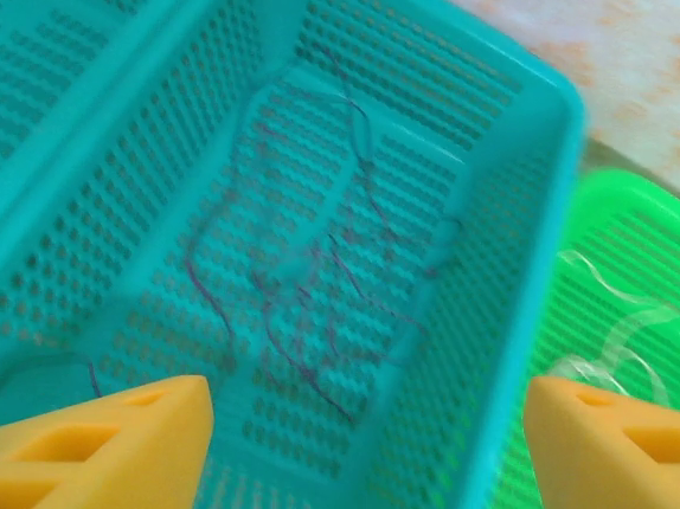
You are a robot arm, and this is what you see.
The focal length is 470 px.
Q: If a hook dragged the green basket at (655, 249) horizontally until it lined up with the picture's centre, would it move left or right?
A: Left.
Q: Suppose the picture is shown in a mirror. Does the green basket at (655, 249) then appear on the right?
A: No.
